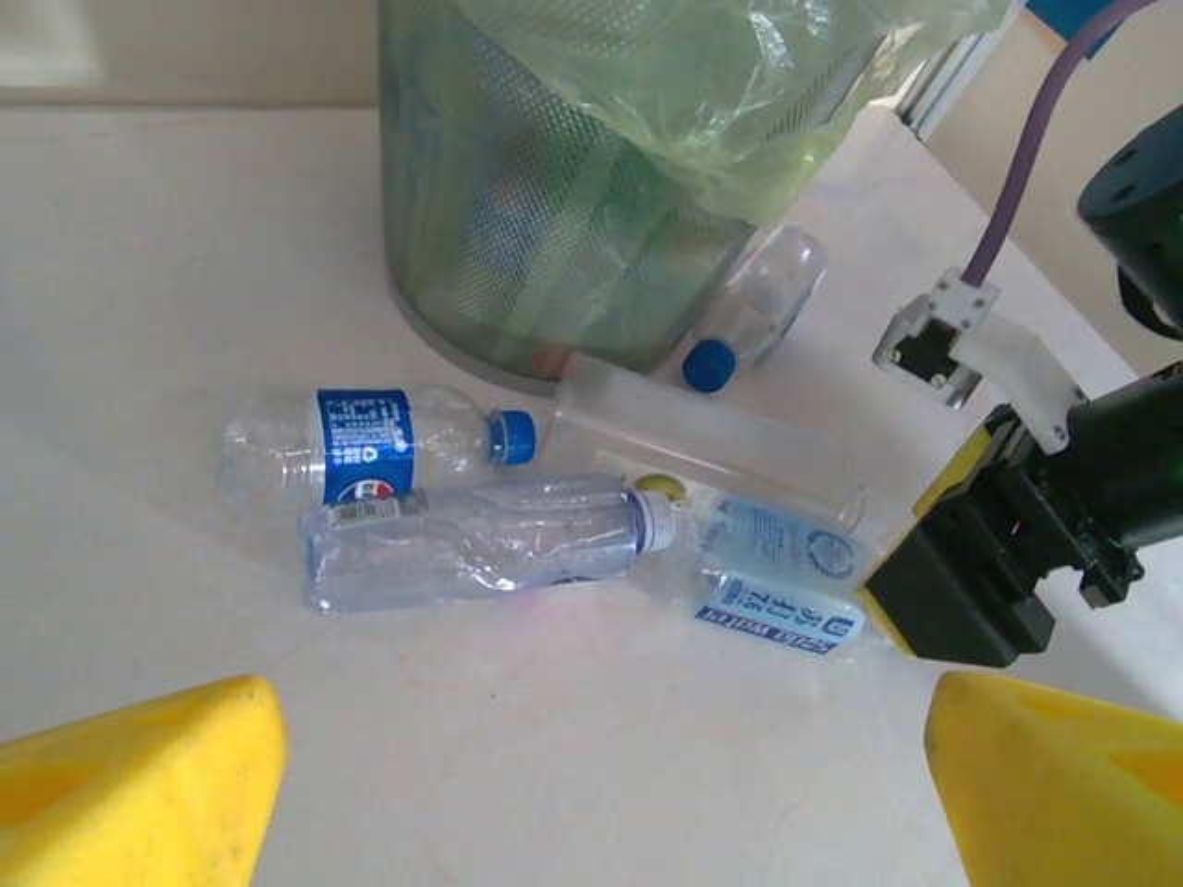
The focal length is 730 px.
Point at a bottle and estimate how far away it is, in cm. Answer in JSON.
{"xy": [413, 549], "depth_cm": 32.3}
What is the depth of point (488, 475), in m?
0.394
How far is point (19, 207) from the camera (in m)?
0.427
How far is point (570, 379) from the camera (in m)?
0.403
